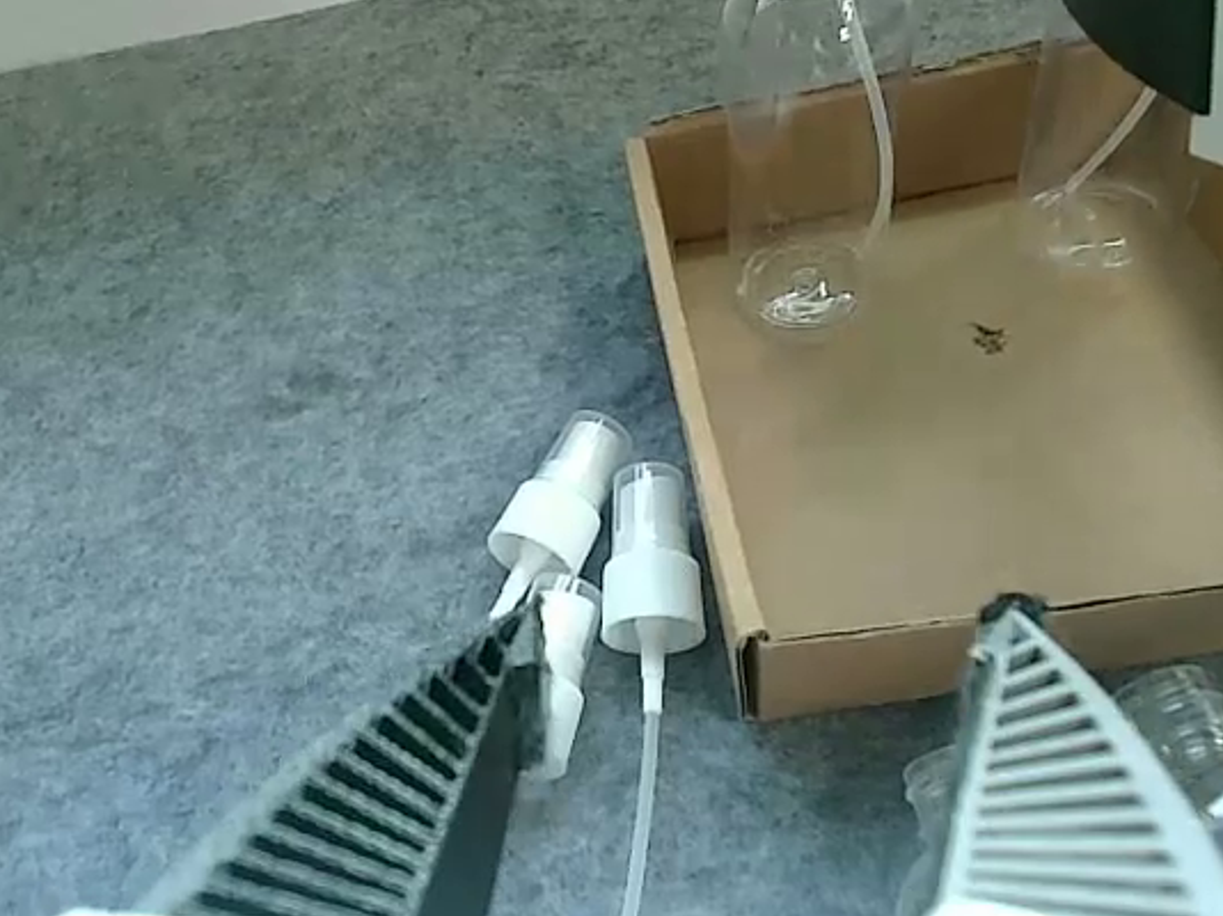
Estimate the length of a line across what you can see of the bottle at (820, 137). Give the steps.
Physical size ~ 4.0 cm
Endpoints: (729, 137), (892, 137)
Size in pixels = 892 - 729 = 163 px
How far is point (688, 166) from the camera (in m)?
0.282
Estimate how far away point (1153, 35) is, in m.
0.179
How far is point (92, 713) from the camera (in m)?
0.251
